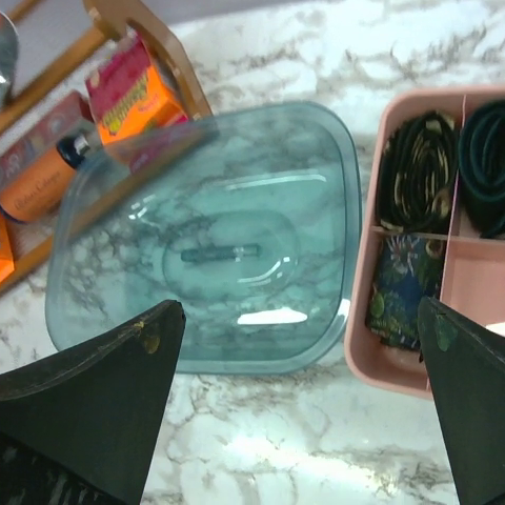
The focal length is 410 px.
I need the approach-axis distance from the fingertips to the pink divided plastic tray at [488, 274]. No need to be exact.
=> Close to 133 mm.
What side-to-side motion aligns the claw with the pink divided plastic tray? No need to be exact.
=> About 156 mm to the right, I think.
